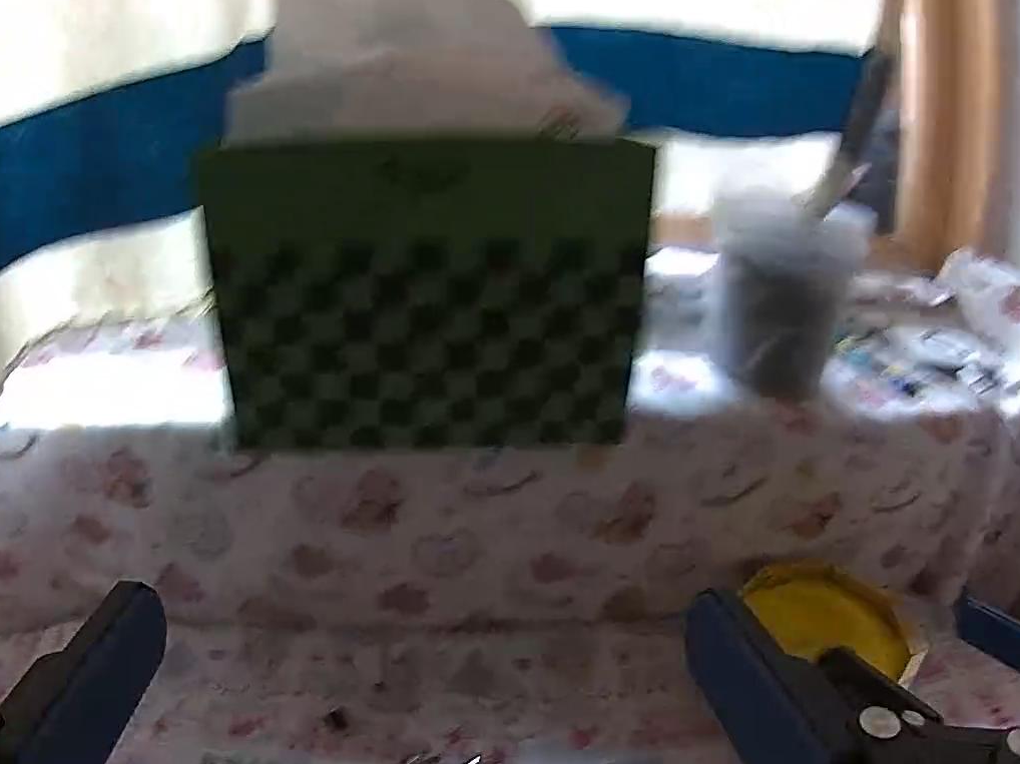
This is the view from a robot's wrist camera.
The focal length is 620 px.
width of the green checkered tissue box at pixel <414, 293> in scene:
0.167 m
